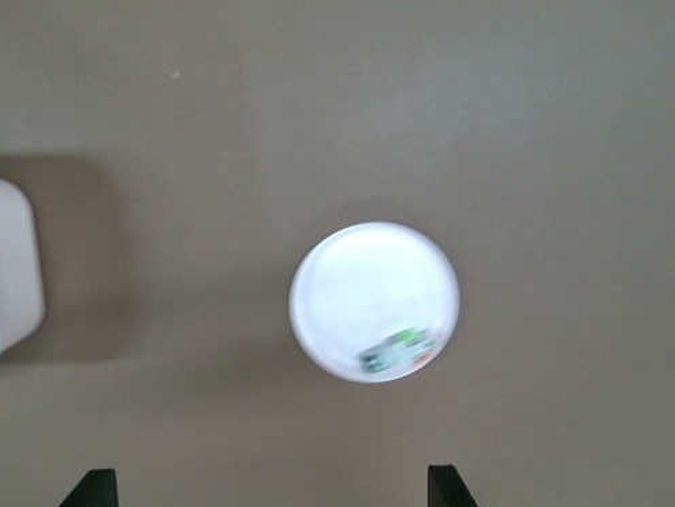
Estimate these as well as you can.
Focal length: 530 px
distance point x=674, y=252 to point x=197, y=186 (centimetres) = 53.7
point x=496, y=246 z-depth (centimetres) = 60.5
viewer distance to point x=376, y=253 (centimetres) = 60.8
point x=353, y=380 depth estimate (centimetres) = 63.1
